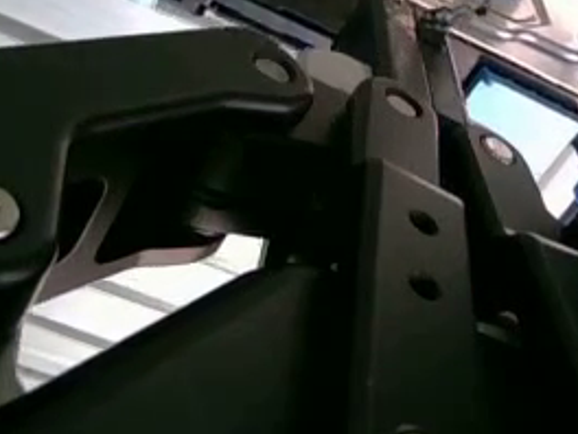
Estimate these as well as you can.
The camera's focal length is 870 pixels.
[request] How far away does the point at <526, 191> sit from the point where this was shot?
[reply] 119 mm
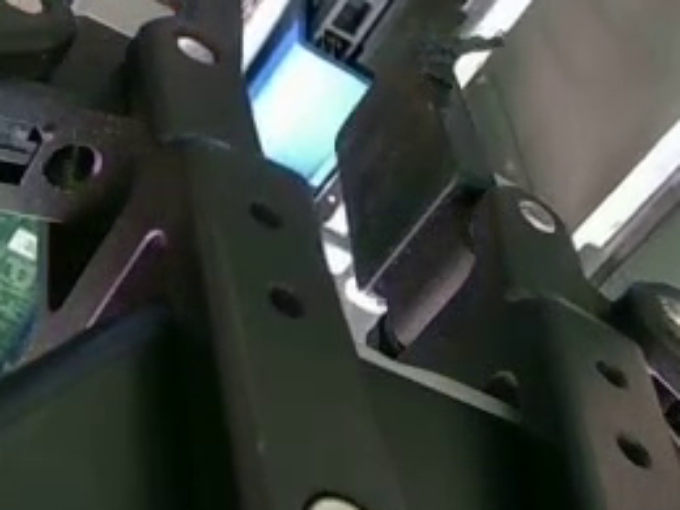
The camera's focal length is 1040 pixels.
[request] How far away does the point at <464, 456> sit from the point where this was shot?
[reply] 88 mm
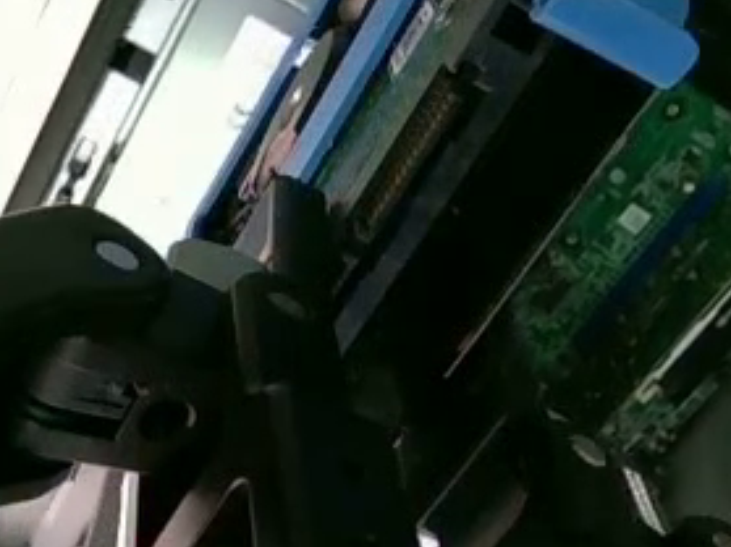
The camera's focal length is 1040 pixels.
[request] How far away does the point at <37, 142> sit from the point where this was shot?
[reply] 323 mm
